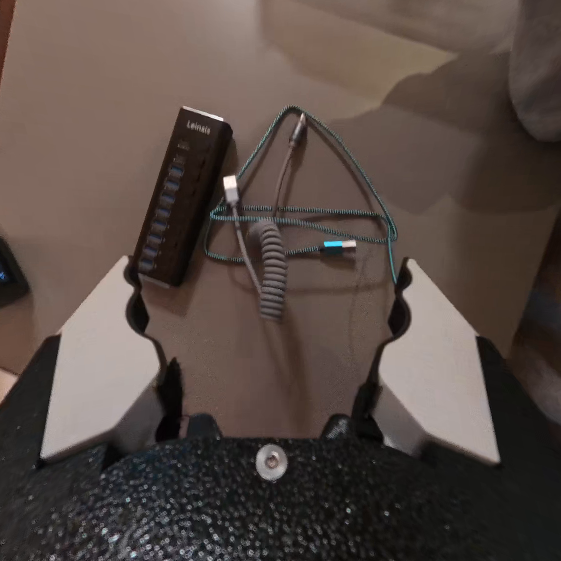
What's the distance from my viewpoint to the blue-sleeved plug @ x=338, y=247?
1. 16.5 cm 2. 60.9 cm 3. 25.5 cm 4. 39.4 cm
3
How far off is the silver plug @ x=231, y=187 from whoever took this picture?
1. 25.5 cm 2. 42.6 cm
1
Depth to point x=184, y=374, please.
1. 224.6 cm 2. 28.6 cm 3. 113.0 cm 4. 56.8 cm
2
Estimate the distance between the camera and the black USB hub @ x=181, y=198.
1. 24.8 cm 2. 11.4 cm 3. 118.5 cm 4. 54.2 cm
1
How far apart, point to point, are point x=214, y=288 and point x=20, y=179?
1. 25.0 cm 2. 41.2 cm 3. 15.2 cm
1
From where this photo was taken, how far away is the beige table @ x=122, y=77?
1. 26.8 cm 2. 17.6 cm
1
